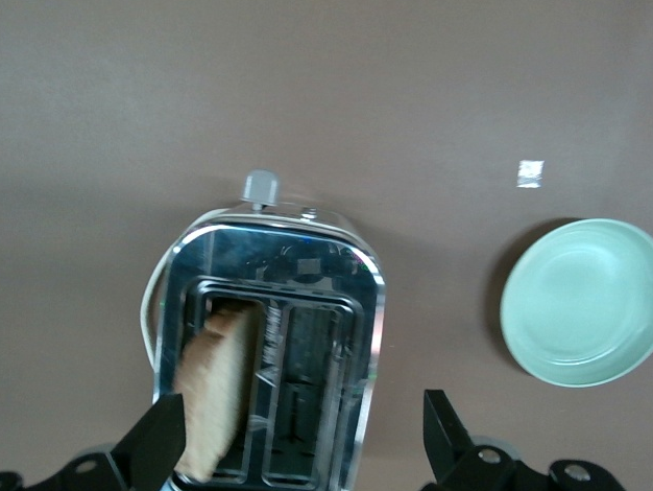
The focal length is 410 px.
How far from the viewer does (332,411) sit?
0.951ft

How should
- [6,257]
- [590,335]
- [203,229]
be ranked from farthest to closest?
[590,335] → [6,257] → [203,229]

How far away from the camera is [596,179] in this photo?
0.449 meters

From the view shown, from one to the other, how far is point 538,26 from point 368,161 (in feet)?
0.744

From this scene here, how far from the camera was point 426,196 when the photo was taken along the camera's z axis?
0.445m

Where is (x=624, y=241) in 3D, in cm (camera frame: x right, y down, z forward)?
(33.6, -0.4, 44.7)

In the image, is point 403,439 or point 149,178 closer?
point 149,178

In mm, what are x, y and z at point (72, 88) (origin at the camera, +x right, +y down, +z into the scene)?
(-258, -160, 412)

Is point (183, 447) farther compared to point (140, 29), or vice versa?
point (140, 29)

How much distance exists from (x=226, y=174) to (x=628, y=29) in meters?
0.455

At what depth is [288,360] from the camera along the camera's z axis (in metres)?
0.284

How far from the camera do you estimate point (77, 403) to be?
0.469m

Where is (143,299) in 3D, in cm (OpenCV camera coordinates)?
(-20.3, 6.0, 44.9)

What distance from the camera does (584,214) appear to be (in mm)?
455

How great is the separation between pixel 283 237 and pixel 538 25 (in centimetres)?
37.3

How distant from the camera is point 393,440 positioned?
49.4cm

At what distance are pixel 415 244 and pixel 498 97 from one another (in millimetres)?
181

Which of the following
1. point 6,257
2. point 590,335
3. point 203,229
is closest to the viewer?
point 203,229

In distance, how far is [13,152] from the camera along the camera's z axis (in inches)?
16.53

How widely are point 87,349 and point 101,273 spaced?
0.303ft

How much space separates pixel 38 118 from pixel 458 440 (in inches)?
19.14

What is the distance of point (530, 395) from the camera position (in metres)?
0.490
